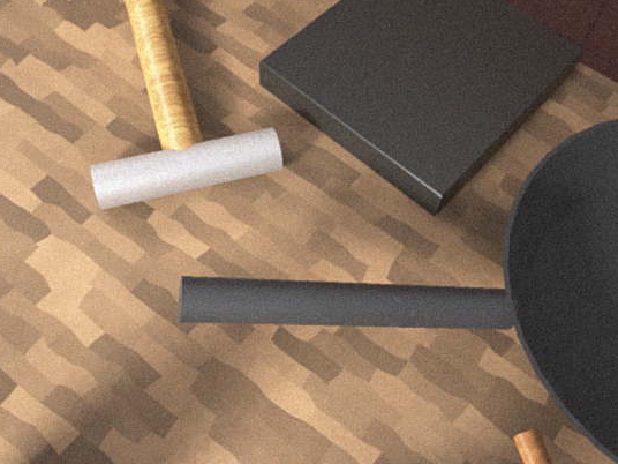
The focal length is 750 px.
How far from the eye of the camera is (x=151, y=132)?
485 millimetres

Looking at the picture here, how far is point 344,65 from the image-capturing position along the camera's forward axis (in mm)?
488

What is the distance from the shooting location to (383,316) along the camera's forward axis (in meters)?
0.372

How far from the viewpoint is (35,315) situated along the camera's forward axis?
42.1 centimetres

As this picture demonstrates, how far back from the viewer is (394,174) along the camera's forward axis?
0.462m

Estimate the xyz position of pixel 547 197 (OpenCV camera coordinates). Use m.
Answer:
(0.143, -0.020, 0.444)

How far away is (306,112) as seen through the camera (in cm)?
48.8

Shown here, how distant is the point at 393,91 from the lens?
1.572 feet

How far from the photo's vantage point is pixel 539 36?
50.9 centimetres

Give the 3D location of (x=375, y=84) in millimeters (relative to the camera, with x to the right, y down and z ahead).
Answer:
(43, -95, 481)

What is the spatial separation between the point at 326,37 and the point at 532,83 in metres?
0.140
